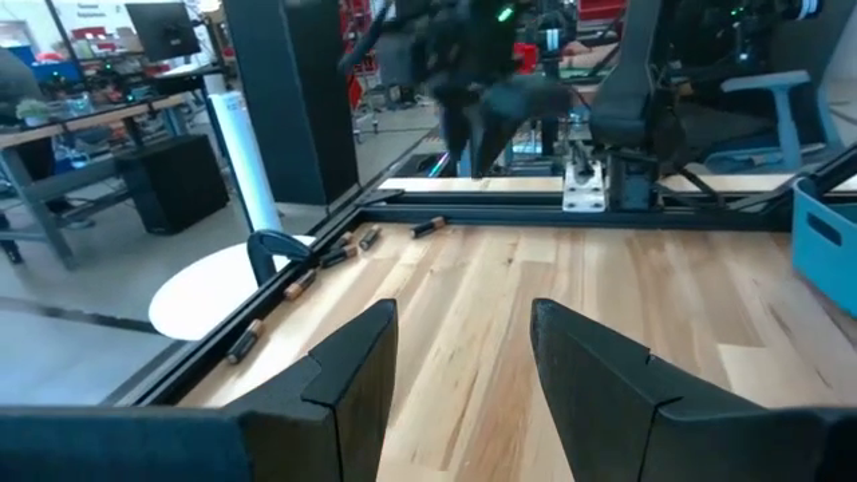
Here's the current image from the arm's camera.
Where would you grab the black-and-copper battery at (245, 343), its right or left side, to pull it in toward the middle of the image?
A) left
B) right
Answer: B)
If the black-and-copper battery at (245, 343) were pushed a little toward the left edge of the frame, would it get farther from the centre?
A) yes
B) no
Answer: A)
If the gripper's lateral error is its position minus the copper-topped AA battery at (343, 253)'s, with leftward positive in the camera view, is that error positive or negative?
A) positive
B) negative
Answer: B)
